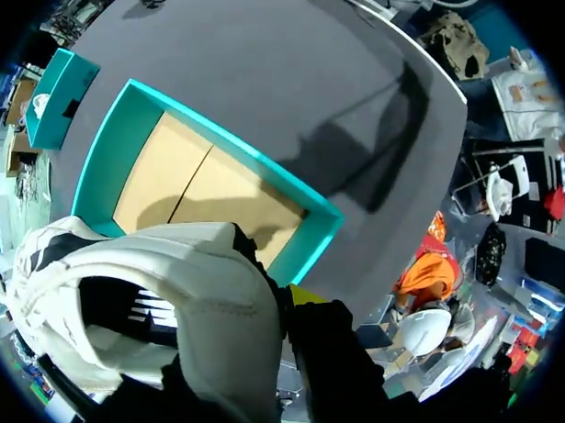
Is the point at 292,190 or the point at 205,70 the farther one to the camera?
the point at 205,70

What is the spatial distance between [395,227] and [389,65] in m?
0.404

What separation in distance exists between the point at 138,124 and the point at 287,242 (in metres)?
0.363

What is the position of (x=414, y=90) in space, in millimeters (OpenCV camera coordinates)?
(343, -313, 340)

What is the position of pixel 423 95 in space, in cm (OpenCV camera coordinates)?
(37.7, -30.7, 34.3)

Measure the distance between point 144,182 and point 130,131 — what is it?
11.0cm

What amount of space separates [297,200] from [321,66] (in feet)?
0.975

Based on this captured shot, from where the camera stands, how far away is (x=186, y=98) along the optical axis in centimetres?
31.4

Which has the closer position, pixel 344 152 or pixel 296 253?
pixel 296 253

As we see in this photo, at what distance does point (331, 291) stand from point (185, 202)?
0.343 metres

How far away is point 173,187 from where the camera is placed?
0.327 m

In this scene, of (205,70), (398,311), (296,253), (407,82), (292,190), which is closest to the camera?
(292,190)

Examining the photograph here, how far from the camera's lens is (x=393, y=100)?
13.43 inches

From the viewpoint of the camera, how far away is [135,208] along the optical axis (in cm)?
32.4

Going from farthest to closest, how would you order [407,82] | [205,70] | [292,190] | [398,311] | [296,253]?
1. [398,311]
2. [407,82]
3. [205,70]
4. [296,253]
5. [292,190]

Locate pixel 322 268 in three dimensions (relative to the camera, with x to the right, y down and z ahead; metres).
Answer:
(0.081, 0.113, 0.371)

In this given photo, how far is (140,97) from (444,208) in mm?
1921

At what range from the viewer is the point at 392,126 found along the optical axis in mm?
348

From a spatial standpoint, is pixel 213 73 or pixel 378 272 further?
pixel 378 272

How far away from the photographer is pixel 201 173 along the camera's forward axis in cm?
32.8

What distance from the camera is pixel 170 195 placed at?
328 mm

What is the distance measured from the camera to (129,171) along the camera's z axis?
1.019 ft

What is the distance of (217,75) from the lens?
31.3 centimetres
